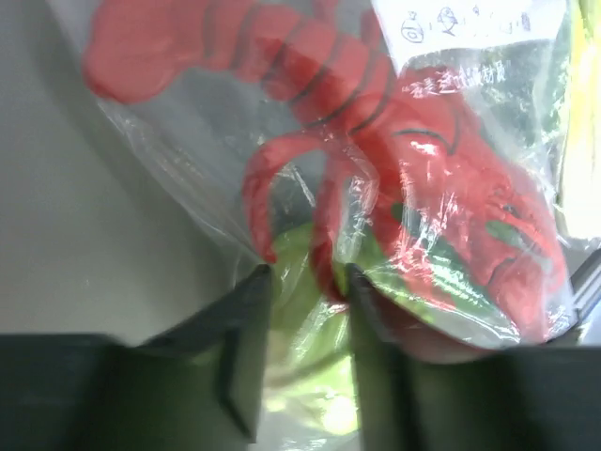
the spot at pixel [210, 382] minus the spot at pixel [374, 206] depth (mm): -87
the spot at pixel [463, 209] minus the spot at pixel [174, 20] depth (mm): 49
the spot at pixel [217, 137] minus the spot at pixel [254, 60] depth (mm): 36
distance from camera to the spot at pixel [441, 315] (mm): 174
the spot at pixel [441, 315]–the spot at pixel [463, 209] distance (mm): 51
